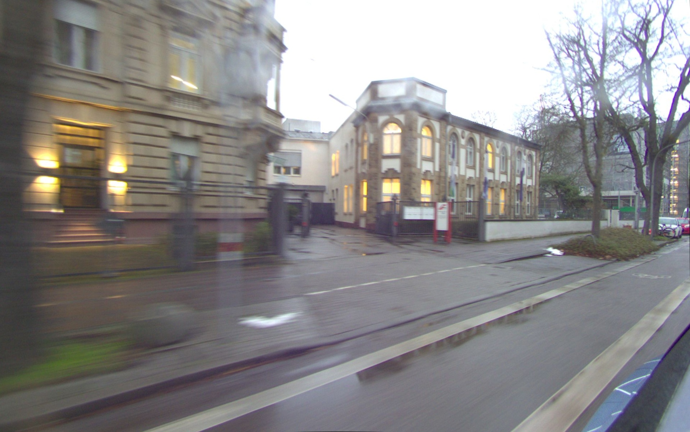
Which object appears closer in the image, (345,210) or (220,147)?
(220,147)

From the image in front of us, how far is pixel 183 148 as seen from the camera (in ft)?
45.0

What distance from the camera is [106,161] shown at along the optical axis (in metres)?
13.6

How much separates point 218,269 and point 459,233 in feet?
44.4

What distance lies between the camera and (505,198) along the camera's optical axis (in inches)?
1230

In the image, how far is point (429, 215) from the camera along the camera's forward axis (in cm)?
1900

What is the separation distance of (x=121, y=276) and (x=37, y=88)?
4739mm

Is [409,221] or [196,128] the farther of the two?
[409,221]

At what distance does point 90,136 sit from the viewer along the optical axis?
13.4 m

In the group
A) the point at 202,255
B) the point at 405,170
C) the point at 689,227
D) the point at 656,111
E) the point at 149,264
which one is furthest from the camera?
the point at 689,227

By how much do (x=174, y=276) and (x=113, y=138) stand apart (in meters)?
7.41

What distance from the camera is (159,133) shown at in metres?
13.0

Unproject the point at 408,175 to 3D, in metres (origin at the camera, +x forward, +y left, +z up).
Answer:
(22.55, -4.30, 2.20)

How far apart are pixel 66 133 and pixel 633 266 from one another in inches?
775

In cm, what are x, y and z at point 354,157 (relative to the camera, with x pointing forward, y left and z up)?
(2821, -108, 417)

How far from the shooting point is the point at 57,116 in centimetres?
1123

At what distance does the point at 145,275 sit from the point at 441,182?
20613 millimetres

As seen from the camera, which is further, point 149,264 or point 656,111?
point 656,111

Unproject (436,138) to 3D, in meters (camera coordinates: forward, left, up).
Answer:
(24.30, -6.58, 4.82)

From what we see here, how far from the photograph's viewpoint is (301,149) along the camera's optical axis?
126 feet

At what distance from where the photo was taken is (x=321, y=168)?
3878 cm

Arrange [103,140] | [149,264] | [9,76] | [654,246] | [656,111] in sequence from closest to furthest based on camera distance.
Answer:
[9,76] < [149,264] < [103,140] < [654,246] < [656,111]

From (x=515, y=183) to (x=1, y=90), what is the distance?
112 ft
